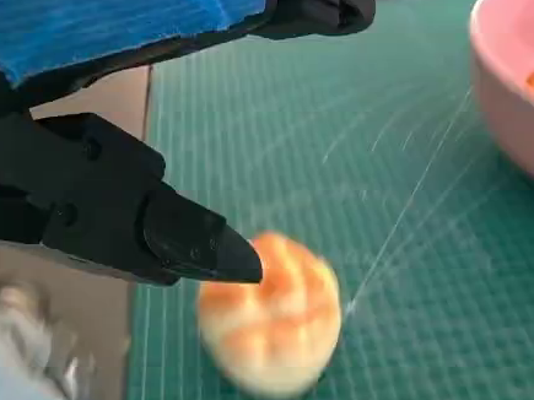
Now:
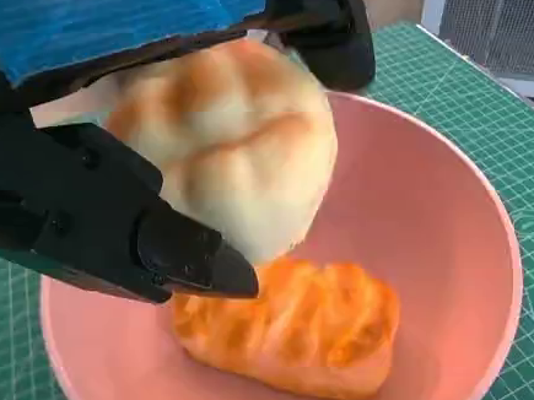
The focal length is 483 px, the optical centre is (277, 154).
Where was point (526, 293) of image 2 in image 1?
out of view
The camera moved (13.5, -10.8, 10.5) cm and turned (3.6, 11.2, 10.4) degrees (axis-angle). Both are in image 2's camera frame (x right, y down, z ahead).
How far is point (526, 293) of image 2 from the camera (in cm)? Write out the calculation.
In image 1: out of view, so can't triangulate
Depth ≈ 28.2 cm
